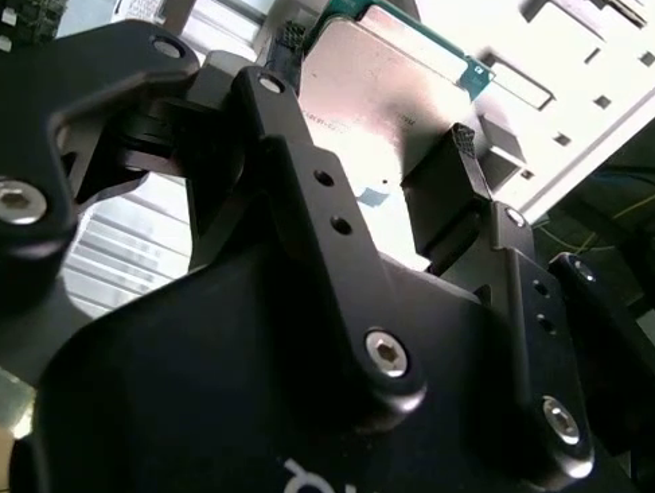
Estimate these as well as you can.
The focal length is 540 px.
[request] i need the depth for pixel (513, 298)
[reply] Roughly 9.8 cm from the viewpoint.
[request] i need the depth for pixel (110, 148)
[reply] Roughly 10.6 cm from the viewpoint.
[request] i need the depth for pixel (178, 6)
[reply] Roughly 33.0 cm from the viewpoint.
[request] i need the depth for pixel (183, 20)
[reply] Roughly 33.6 cm from the viewpoint.
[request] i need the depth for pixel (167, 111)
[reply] Roughly 10.5 cm from the viewpoint.
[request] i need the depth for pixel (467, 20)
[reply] Roughly 34.7 cm from the viewpoint.
